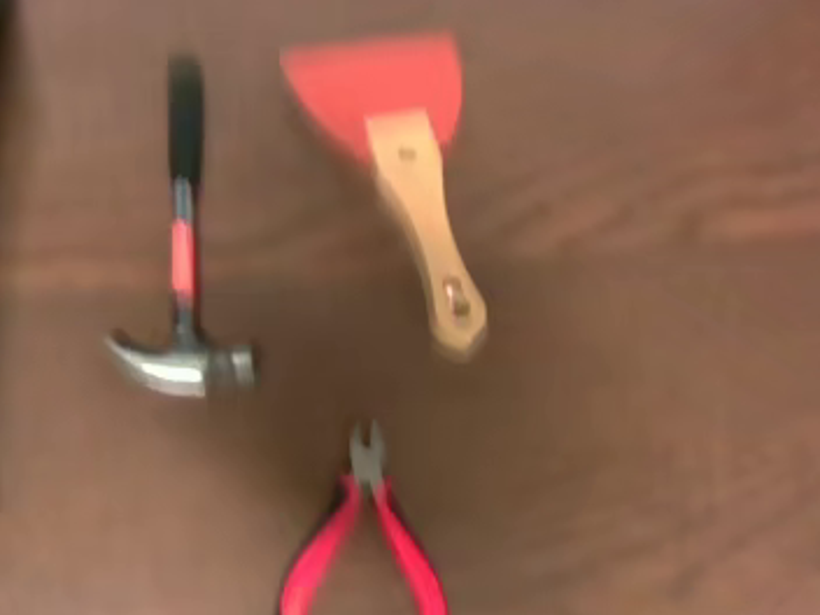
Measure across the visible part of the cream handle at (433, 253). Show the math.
True span ≈ 13.2 cm
Endpoints: (393, 114), (464, 358)
Span in the image = sqrt((464 - 393)^2 + (358 - 114)^2) = 254 px
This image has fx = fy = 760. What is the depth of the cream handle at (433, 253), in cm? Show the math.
Distance from the camera = focal length * true span / span in the image = 760 * 13.2 / 254 = 39.5 cm
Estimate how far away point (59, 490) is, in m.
0.319
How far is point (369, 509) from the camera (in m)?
0.332
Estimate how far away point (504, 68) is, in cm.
42.7
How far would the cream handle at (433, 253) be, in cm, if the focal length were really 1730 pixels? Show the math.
Distance from the camera = focal length * true span / span in the image = 1730 * 13.2 / 254 = 89.9 cm
